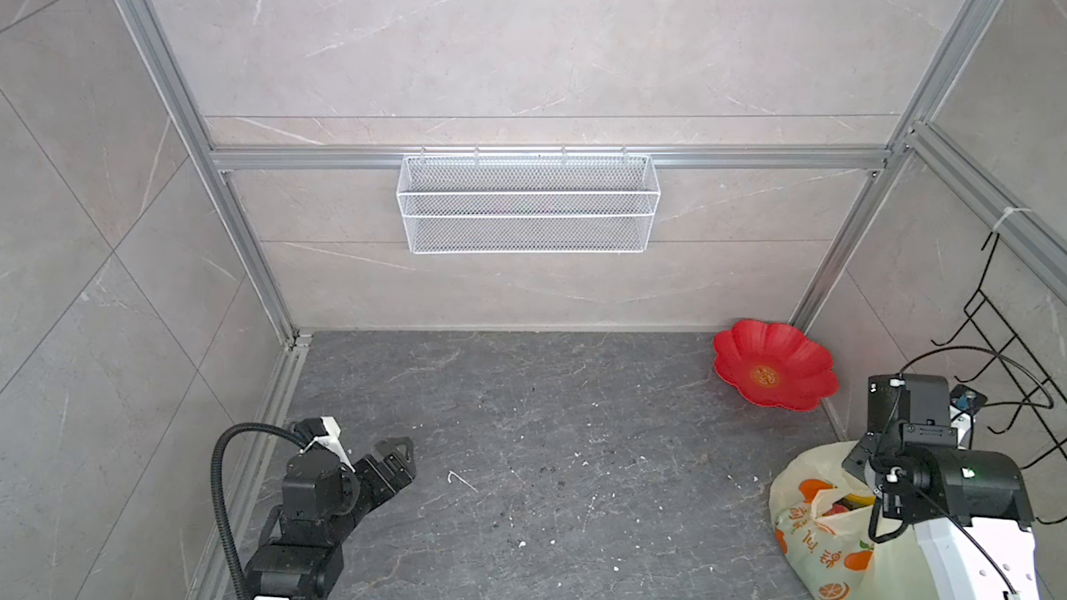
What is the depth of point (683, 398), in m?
1.111
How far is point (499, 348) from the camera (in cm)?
120.7
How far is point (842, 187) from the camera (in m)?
0.998
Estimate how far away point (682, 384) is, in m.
1.138
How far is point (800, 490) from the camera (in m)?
0.868
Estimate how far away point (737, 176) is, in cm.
98.3
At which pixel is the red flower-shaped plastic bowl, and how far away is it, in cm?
(770, 364), 116.8 cm
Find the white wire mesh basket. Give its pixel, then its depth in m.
(560, 210), 0.957 m
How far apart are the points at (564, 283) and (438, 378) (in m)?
0.345
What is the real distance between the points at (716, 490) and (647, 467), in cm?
12.9
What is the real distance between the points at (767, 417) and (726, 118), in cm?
57.4
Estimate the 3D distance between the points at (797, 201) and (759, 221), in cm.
7.4
